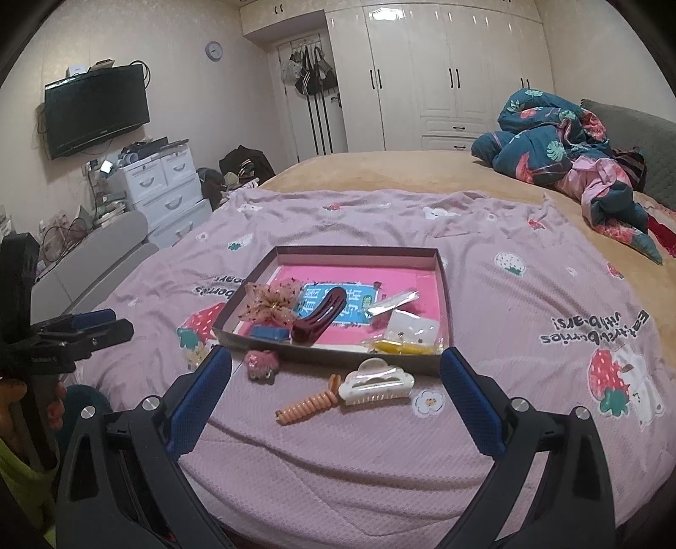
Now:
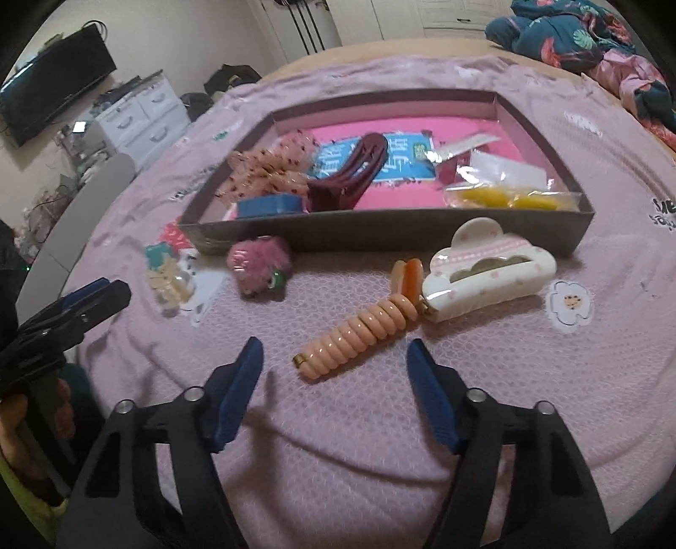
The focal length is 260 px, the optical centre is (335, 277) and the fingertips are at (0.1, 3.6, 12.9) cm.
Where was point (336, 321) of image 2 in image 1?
[298, 398]
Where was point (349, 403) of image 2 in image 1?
[299, 435]
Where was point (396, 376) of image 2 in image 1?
[323, 427]
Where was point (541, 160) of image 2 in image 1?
[444, 312]
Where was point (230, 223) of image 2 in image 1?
[247, 338]
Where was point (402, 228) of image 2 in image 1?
[336, 358]
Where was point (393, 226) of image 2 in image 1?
[332, 357]
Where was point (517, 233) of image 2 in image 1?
[397, 365]
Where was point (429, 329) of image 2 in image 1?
[343, 407]
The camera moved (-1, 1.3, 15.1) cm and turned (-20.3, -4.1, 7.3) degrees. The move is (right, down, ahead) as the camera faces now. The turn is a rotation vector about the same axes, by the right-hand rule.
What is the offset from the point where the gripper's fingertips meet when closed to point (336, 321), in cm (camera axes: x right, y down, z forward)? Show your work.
Same point in image 1: (298, 398)
Lens distortion: too large to triangulate
Estimated depth ≈ 14.0 cm
Right of the camera = (x - centre x) · depth / focal length = (336 - 335) · 14.0 / 260 = 0.1 cm
Down from the camera = (y - centre y) · depth / focal length = (321 - 277) · 14.0 / 260 = 2.4 cm
Offset = (right, down, depth) - fingertips = (0.1, 2.4, 14.0) - (0.1, 3.6, 12.9) = (0.0, -1.2, 1.1) cm
Would closing now pinch that exact spot? maybe
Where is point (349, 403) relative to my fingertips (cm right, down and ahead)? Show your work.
Same point in image 1: (299, 435)
Lens distortion: too large to triangulate
Estimated depth ≈ 11.3 cm
Right of the camera ≈ 0.7 cm
Down from the camera ≈ 5.9 cm
Offset = (right, down, depth) - fingertips = (0.7, 5.9, 11.3) - (0.1, 3.6, 12.9) = (0.6, 2.3, -1.6) cm
Would closing now pinch that exact spot? maybe
